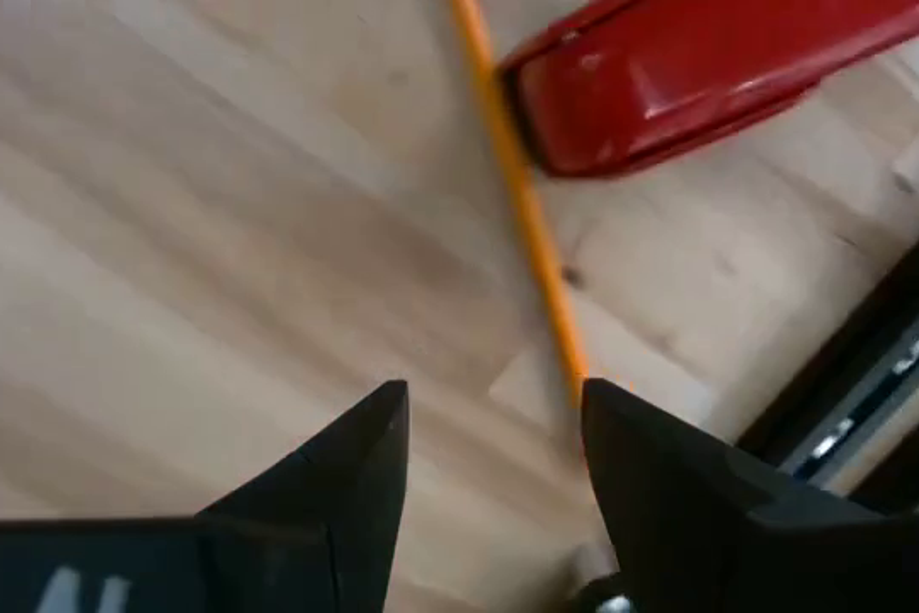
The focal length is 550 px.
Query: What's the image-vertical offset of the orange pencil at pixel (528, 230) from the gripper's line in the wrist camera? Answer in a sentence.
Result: The gripper's vertical error to the orange pencil at pixel (528, 230), expressed in its own frame, is 18 millimetres up.
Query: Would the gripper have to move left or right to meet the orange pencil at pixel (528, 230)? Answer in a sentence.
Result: Horizontally, the orange pencil at pixel (528, 230) is offset from the gripper to the right.
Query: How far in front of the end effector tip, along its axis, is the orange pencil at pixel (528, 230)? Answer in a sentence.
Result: Depth-wise, along the approach, the orange pencil at pixel (528, 230) lies in front of the fingers by 74 millimetres.
